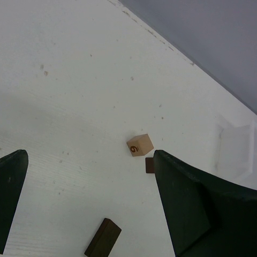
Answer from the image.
How far are the tips of the gripper jaws from the plank at 102,246?
[A] 0.21 meters
[B] 0.33 meters
Answer: [A]
How far is the dark block at 149,165 from where the picture was taken?
[A] 1.34 meters
[B] 0.73 meters
[C] 0.22 meters
[D] 0.40 meters
Answer: [D]
If I wanted my jaws lined up with the dark block at 149,165, how far would I slide sideways?
[A] left 0.10 meters
[B] right 0.10 meters
Answer: [B]
